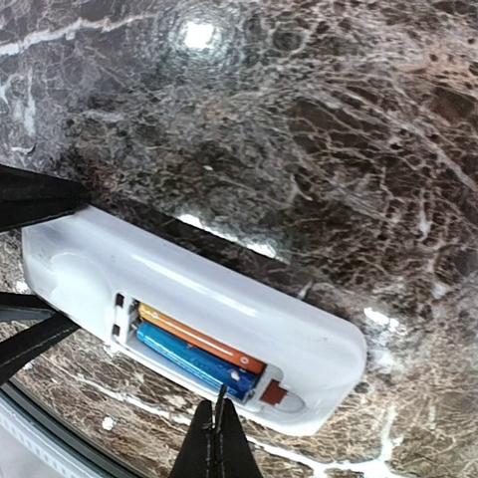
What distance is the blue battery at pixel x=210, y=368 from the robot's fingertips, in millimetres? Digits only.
14
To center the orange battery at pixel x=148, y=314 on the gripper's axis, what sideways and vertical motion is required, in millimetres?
left 21, then up 21
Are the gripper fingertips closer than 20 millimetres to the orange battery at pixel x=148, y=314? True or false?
false
